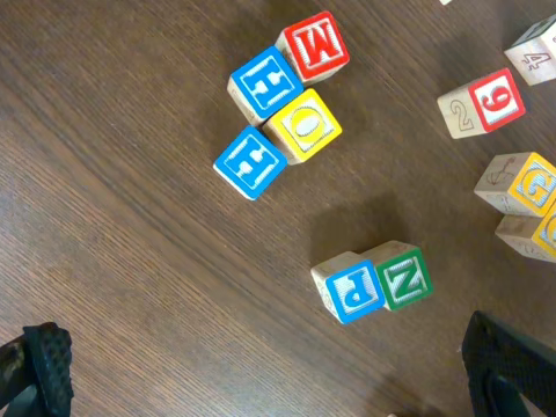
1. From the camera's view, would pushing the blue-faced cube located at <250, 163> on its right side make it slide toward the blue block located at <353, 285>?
no
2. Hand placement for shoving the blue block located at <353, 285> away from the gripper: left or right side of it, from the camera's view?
left
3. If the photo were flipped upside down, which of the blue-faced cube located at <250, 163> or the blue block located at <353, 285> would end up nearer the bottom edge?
the blue-faced cube
